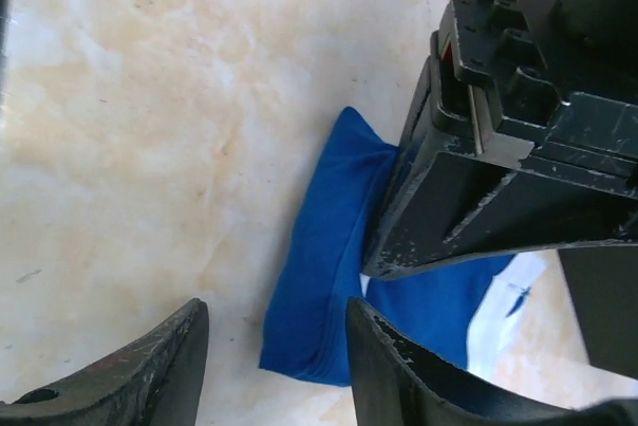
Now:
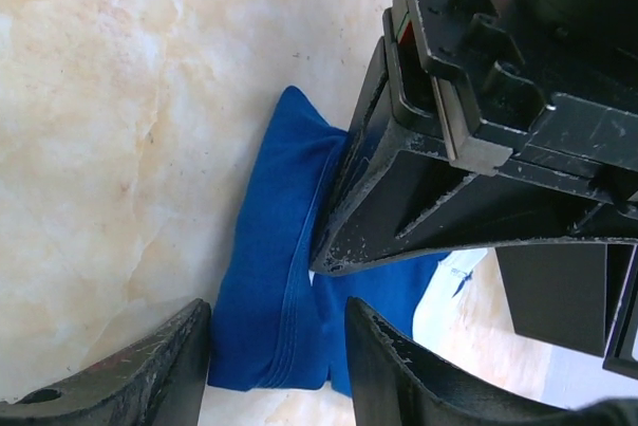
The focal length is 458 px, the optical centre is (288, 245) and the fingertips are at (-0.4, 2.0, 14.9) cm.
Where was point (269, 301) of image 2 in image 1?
[316, 299]
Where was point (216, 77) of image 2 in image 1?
[281, 100]
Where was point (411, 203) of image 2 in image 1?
[457, 207]
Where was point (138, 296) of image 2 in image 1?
[209, 287]
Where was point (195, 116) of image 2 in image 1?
[263, 133]
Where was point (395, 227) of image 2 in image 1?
[443, 231]
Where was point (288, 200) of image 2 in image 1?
[340, 206]
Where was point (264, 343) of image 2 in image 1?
[311, 336]
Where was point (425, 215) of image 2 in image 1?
[469, 217]
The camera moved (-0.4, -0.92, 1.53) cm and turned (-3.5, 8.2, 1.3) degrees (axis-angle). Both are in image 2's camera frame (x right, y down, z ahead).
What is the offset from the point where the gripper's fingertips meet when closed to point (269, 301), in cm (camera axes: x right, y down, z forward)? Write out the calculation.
Match in image 1: (316, 299)
Lens distortion: small
With the camera's turn undone = (316, 299) rotated by (3.5, -8.2, -1.3) degrees = (251, 271)
Disparity in y = 271 - 301 = -30 px
Pixels from centre = 271 - 245 = 26 px
Depth = (focal length * move down - pixels from centre * move ahead) / disparity = (458 * (-0.92) - 26 * 1.53) / (-30) = (-421.36 - 39.78) / (-30) = -461.14 / (-30) = 15.4 cm
Right of the camera = (x - centre x) * depth / focal length = (269 - 288) * 15.4 / 458 = -0.6 cm
Down from the camera = (y - centre y) * depth / focal length = (301 - 245) * 15.4 / 458 = 1.9 cm
From the fingertips = (right, down, depth) - fingertips = (-0.6, 1.9, 15.4) - (-0.4, 2.0, 14.9) = (-0.2, -0.1, 0.5) cm
Is that point where the fingertips would close? yes
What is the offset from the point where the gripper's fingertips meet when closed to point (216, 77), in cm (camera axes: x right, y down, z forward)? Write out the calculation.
Match in image 1: (281, 100)
Lens distortion: small
With the camera's turn undone = (281, 100) rotated by (3.5, -8.2, -1.3) degrees = (210, 67)
Disparity in y = 67 - 77 = -10 px
Pixels from centre = 67 - 245 = -178 px
Depth = (focal length * move down - pixels from centre * move ahead) / disparity = (458 * (-0.92) - (-178) * 1.53) / (-10) = (-421.36 - (-272.34)) / (-10) = -149.02 / (-10) = 14.9 cm
Right of the camera = (x - centre x) * depth / focal length = (216 - 288) * 14.9 / 458 = -2.3 cm
Down from the camera = (y - centre y) * depth / focal length = (77 - 245) * 14.9 / 458 = -5.5 cm
From the fingertips = (right, down, depth) - fingertips = (-2.3, -5.5, 14.9) - (-0.4, 2.0, 14.9) = (-1.9, -7.5, 0.0) cm
Is that point where the fingertips would close? no
